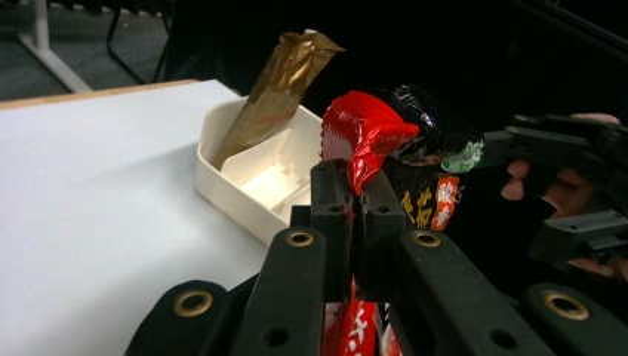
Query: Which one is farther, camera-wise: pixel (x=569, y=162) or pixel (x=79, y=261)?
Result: pixel (x=79, y=261)
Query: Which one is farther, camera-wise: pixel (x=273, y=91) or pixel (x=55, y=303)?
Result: pixel (x=273, y=91)
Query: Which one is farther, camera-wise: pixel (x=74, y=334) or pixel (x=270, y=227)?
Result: pixel (x=270, y=227)
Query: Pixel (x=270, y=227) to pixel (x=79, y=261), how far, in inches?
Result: 6.1
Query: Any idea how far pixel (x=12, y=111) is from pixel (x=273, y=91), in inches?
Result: 10.7
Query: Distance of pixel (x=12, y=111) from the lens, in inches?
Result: 12.8
